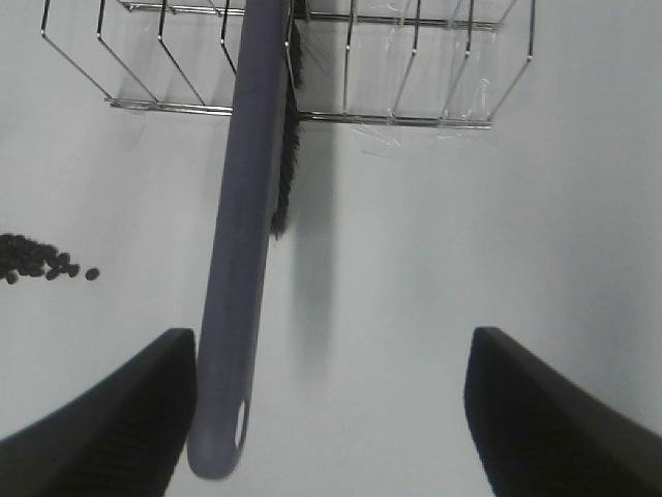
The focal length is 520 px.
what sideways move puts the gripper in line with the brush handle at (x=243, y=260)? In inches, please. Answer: 1.7 inches left
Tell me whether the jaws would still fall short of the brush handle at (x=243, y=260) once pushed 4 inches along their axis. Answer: Yep
